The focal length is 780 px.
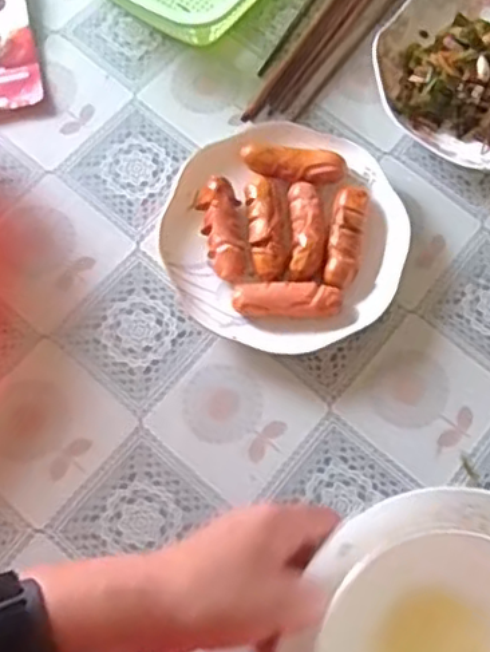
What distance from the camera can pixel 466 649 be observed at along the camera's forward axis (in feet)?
1.351

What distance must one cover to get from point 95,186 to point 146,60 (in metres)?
0.141

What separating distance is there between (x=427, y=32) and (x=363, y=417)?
37.7 centimetres

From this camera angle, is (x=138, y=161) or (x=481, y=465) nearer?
(x=481, y=465)

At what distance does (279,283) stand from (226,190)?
9.1cm

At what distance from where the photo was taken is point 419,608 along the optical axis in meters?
0.428

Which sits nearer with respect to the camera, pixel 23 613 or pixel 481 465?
pixel 23 613

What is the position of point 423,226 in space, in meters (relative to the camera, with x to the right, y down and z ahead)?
(0.159, -0.088, 0.685)

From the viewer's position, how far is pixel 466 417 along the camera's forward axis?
0.629 meters

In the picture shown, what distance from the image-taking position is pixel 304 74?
72.9 cm

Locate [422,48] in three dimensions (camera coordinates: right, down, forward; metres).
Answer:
(0.165, -0.259, 0.708)

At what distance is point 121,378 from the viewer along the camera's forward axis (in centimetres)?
64.4

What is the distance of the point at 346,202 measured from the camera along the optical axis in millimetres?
650

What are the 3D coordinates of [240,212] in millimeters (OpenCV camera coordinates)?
(-4, -96, 657)

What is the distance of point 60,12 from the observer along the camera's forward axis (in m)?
0.754

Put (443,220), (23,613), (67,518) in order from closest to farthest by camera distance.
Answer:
(23,613)
(67,518)
(443,220)

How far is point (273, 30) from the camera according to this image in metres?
0.747

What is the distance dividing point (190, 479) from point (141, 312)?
0.143 m

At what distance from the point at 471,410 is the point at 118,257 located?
32.1cm

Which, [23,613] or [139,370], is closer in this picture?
[23,613]

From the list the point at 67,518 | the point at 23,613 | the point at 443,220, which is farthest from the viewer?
the point at 443,220

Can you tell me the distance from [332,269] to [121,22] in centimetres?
33.6

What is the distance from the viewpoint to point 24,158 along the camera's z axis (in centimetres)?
70.4
